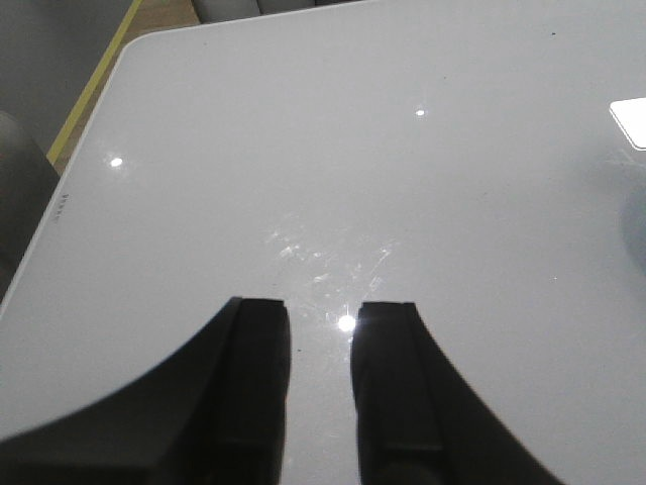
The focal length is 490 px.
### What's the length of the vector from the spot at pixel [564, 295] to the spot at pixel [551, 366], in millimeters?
They're about 64 mm apart.

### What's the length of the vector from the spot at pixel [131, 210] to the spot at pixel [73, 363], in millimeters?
They're about 176 mm apart.

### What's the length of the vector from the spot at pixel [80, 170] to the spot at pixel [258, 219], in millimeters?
They're about 255 mm apart.

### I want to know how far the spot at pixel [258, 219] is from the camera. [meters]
0.503 m or so.

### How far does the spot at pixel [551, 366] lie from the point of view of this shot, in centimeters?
36.1 cm or so.

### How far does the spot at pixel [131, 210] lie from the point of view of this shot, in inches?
It's roughly 21.3 in from the lens.

